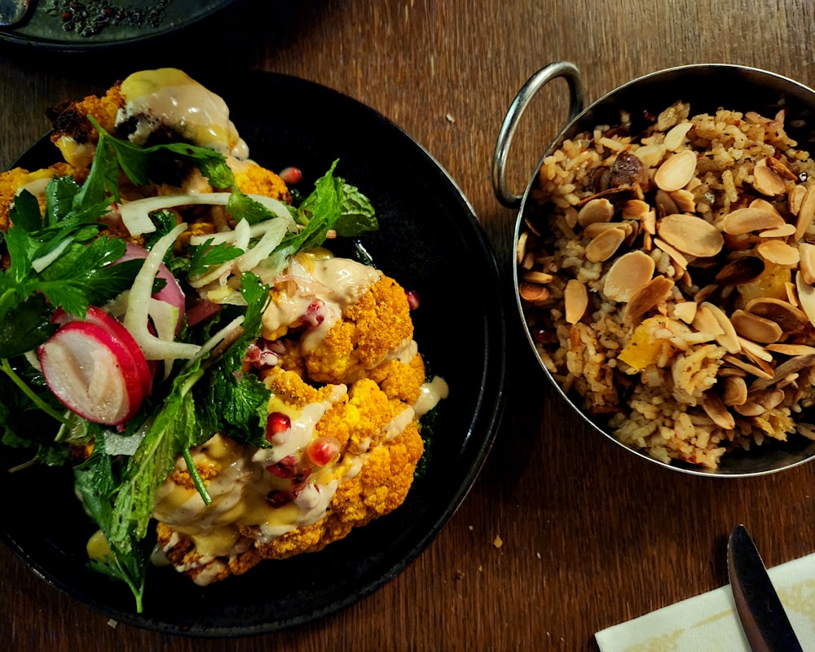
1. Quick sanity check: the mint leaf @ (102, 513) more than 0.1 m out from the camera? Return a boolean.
true
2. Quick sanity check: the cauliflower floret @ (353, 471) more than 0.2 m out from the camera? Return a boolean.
true
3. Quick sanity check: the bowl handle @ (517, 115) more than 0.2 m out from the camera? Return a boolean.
true
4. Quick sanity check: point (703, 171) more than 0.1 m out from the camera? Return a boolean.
true
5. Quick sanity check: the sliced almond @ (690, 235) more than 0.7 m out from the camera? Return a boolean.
false
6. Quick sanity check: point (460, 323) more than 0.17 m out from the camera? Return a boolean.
true
